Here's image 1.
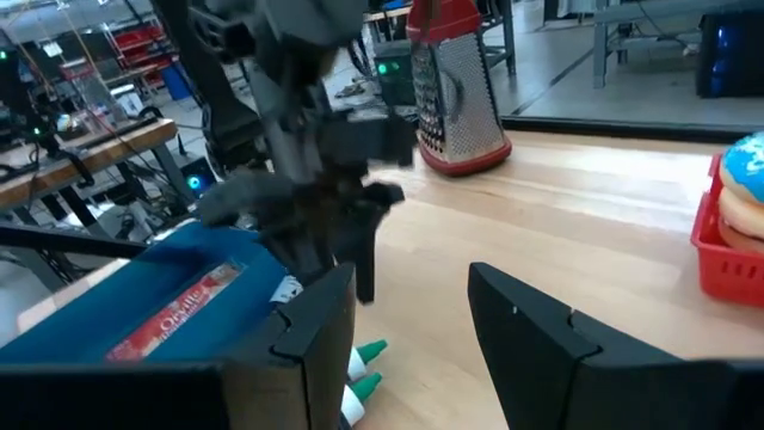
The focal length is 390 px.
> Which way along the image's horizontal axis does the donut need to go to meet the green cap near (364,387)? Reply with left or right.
Left
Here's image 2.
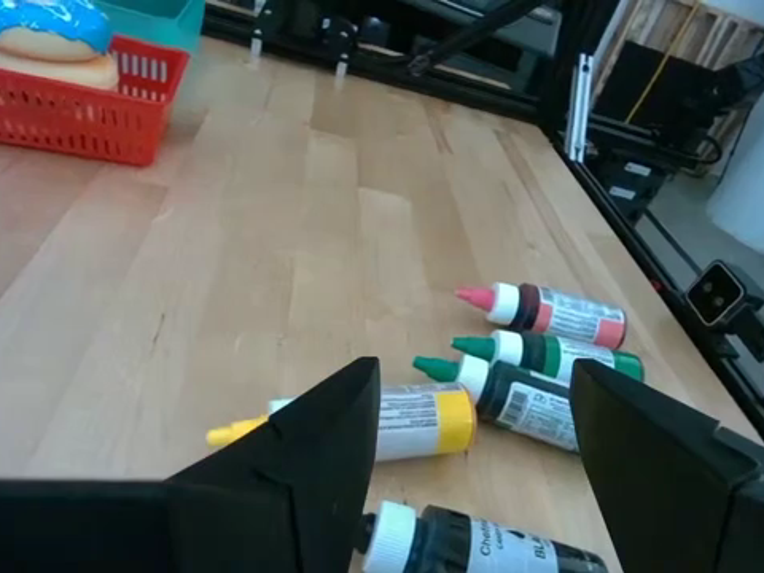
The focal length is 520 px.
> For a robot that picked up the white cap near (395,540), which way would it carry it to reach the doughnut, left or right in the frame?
Left
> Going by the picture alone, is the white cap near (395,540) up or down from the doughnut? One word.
Down
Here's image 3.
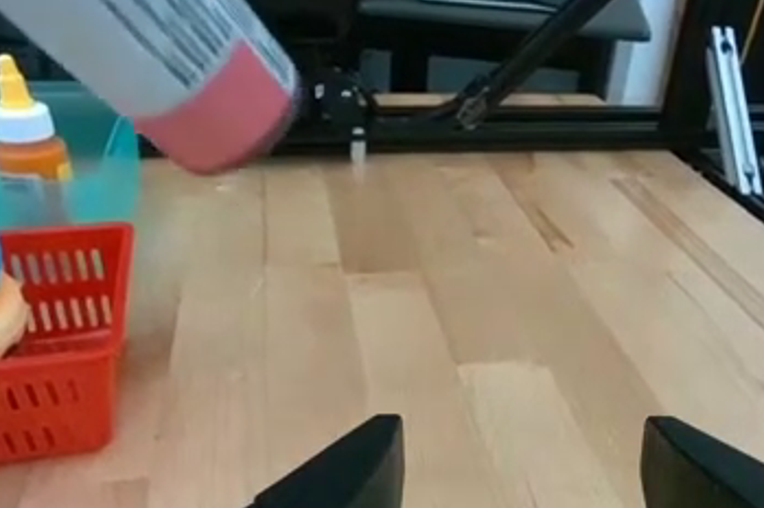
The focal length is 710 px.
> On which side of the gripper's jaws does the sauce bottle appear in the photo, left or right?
Left
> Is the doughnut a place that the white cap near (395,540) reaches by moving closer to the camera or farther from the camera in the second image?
Farther
